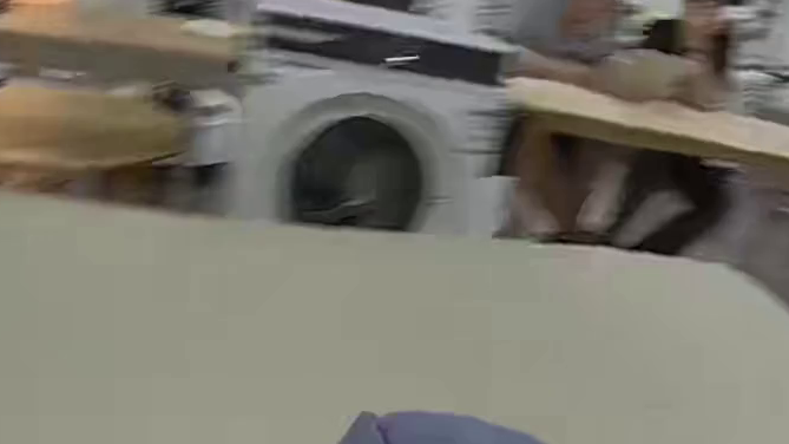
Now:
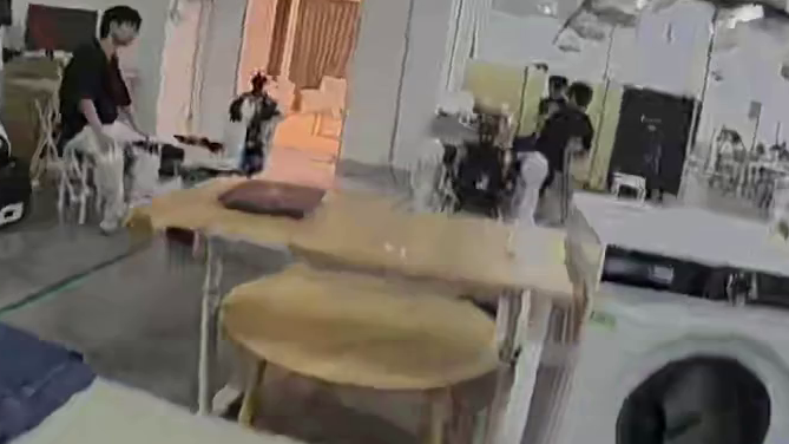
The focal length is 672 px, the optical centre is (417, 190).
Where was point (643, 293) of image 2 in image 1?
[297, 57]
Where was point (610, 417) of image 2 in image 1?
[276, 175]
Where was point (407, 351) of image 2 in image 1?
[98, 142]
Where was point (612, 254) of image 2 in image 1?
[269, 19]
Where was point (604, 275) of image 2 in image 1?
[262, 41]
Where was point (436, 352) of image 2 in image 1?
[125, 142]
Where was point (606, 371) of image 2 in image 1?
[266, 130]
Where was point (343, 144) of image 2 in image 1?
out of view
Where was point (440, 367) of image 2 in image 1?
[126, 153]
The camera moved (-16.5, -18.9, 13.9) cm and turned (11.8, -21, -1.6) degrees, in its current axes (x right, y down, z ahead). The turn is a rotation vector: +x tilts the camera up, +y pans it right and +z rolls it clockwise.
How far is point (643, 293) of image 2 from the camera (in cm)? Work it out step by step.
Match in image 1: (297, 57)
Lens distortion: too large to triangulate
Depth by eye ≈ 124.5 cm
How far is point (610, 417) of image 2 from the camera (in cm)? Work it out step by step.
Match in image 1: (276, 175)
Lens distortion: too large to triangulate
Depth by eye ≈ 130.7 cm
